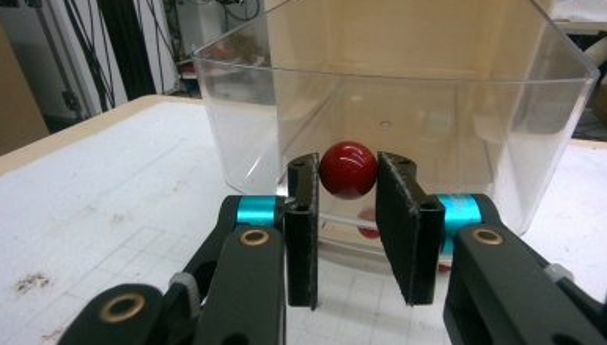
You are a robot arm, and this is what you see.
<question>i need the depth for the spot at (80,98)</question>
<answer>187.3 cm</answer>
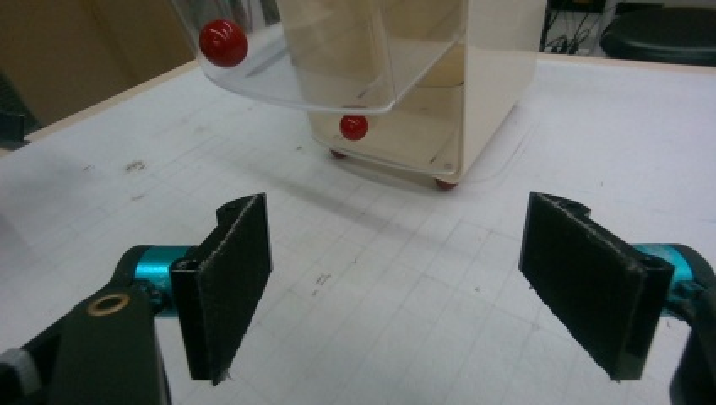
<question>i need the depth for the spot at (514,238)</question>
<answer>21.2 cm</answer>
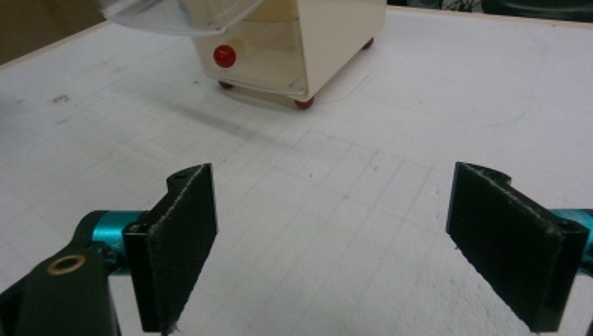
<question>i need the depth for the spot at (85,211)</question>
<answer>23.2 cm</answer>
